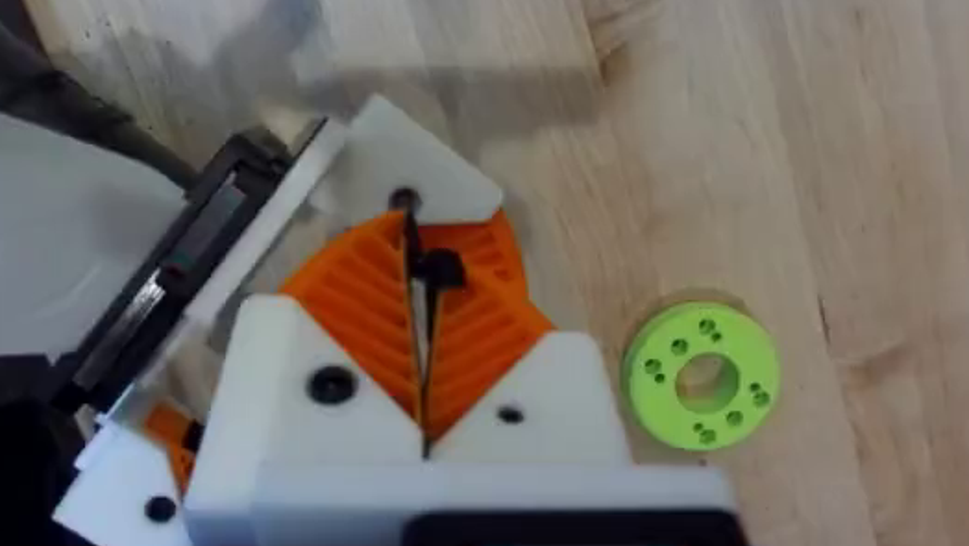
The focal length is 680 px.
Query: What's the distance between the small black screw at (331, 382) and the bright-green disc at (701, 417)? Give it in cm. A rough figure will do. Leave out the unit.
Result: 33
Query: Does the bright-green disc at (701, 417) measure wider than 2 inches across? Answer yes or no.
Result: Yes.
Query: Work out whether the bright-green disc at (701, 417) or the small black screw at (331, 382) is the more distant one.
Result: bright-green disc
